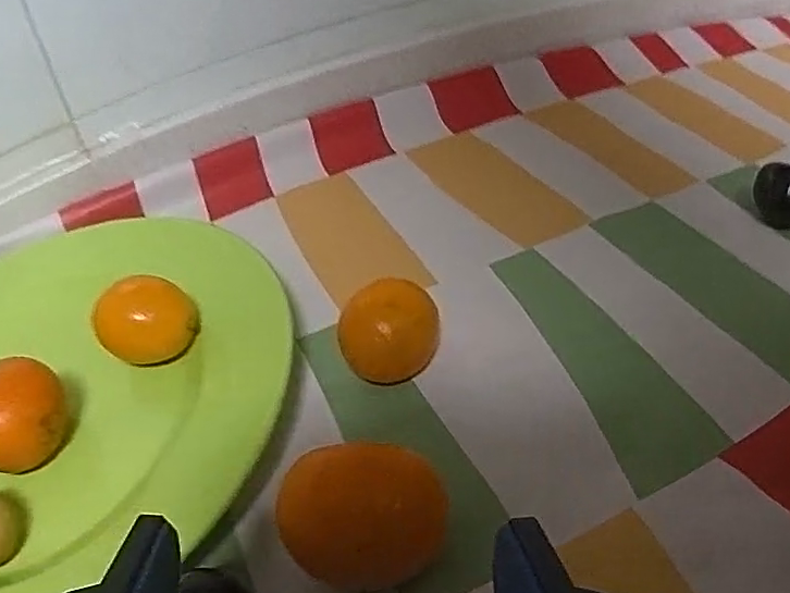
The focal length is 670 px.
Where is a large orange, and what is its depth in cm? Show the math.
Pixel: (357, 511)
Edges: (275, 517), (446, 517)
Apparent size = 446 - 275 = 171 px
Real size ≈ 3.9 cm
Depth = focal length * real size / apparent size = 670 * 3.9 / 171 = 15.3 cm
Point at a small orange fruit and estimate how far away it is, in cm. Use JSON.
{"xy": [13, 418], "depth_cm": 19.6}
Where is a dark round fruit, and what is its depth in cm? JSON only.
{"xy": [780, 187], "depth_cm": 21.6}
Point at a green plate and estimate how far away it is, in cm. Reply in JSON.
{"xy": [170, 443], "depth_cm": 20.3}
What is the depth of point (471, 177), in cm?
29.4
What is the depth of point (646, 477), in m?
0.165
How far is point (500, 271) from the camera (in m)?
0.241
